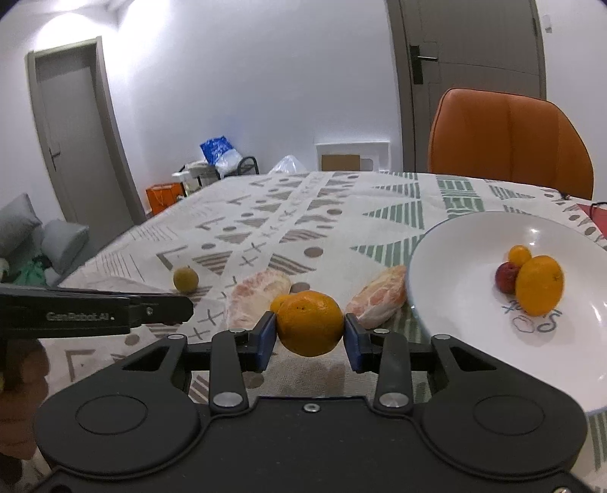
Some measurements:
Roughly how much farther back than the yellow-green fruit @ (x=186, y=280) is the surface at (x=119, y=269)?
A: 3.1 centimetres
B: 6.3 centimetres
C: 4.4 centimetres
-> B
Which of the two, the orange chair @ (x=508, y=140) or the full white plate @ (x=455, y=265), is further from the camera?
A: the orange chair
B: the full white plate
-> A
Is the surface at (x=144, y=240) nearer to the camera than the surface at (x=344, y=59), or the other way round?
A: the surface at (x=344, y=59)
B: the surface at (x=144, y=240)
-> B
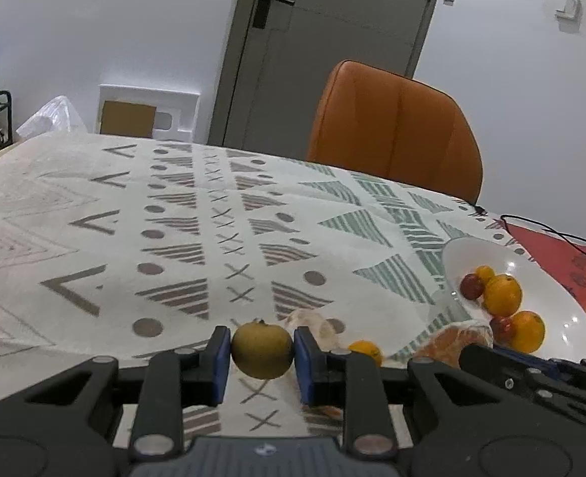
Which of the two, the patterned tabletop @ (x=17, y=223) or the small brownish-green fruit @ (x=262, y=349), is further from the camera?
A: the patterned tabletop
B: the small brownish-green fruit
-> A
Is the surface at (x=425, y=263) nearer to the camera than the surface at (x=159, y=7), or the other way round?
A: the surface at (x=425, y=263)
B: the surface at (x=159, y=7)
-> A
